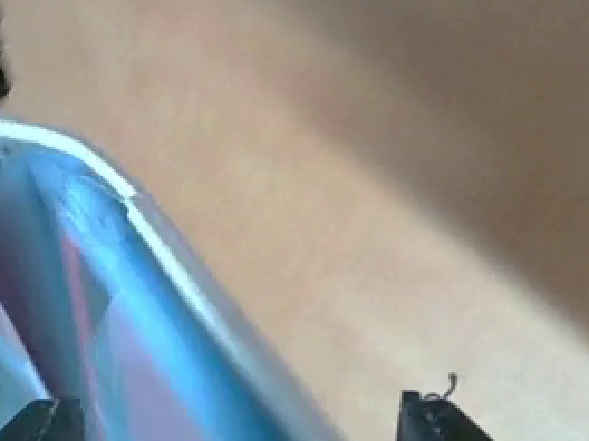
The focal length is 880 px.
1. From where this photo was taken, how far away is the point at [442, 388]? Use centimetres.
27.9
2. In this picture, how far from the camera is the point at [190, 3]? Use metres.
0.367
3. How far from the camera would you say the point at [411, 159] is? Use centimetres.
28.9
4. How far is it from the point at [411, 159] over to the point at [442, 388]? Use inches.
2.9
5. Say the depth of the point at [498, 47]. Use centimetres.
26.9
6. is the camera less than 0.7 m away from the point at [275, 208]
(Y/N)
Y
